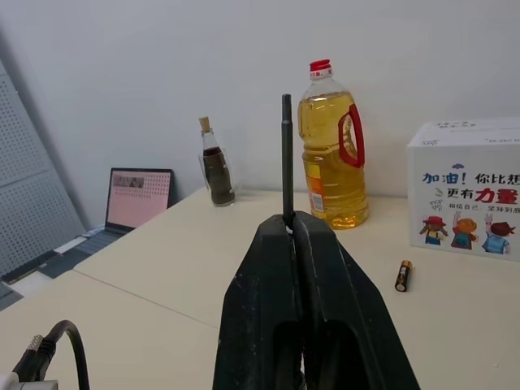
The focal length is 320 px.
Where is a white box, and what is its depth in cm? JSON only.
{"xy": [463, 162], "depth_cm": 38.4}
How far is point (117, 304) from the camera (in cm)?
49.5
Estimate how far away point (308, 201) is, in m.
0.68
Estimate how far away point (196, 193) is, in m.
0.89
